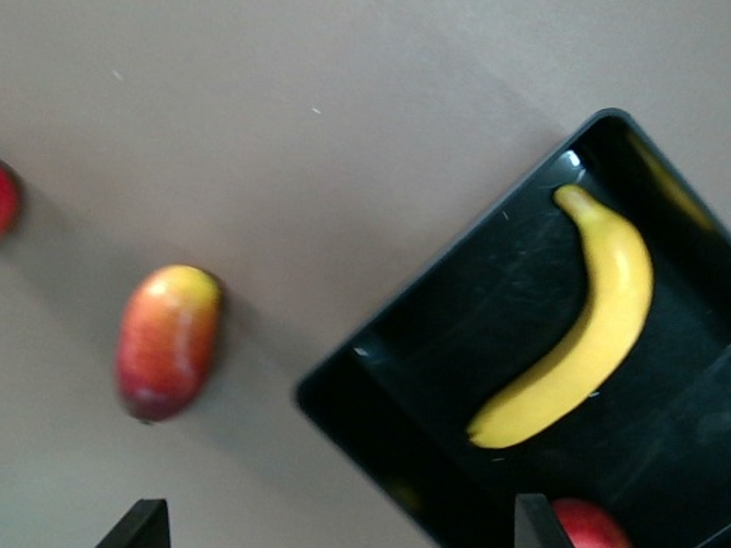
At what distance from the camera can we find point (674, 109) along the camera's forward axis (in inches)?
14.76

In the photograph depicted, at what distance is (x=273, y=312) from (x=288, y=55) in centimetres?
18.3

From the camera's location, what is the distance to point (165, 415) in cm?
43.0

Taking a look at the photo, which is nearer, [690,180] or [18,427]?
[690,180]

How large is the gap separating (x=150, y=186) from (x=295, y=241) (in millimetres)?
115

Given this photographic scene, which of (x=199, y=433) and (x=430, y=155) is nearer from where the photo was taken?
(x=430, y=155)

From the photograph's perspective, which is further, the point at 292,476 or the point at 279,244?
the point at 292,476

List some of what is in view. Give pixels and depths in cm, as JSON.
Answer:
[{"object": "mango", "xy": [170, 341], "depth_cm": 41.1}, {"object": "apple", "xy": [594, 532], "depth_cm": 39.3}, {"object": "banana", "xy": [578, 324], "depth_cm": 40.1}]

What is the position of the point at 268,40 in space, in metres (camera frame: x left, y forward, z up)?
(0.065, 0.402, 0.158)

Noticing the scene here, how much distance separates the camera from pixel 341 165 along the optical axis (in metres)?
0.413

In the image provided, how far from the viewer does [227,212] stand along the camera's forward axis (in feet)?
1.416

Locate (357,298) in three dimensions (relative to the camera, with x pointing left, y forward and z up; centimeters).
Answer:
(0.5, 43.2, -1.9)

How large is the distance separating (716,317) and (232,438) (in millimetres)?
372

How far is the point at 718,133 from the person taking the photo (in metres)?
0.374

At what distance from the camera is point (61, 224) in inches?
17.79

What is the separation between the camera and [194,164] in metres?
0.427

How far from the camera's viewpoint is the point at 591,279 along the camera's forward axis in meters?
0.387

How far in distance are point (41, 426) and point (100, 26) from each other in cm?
32.2
